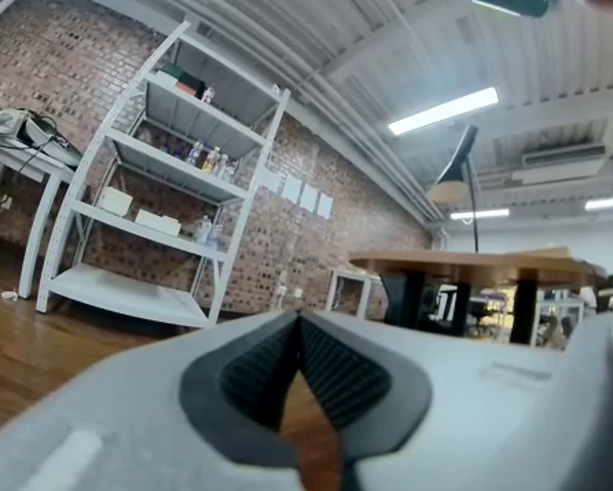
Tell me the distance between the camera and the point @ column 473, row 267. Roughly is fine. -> 0.4 meters.
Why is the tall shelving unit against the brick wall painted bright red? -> The shelving unit is not red; it is white.
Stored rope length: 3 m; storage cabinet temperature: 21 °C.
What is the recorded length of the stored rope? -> 3 m
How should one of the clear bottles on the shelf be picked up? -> It should be grasped gently around its body and lifted straight up before being drawn clear of the shelf.
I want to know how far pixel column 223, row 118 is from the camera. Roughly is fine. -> 1.0 meters.
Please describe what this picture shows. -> The picture shows a wide-angle view past dark gripper jaws of a room with a brick wall, a white shelving unit holding bottles and boxes, a round-edged brown table, a lamp and bright ceiling lights.
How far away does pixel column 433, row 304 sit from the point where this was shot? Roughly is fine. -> 2.6 meters.
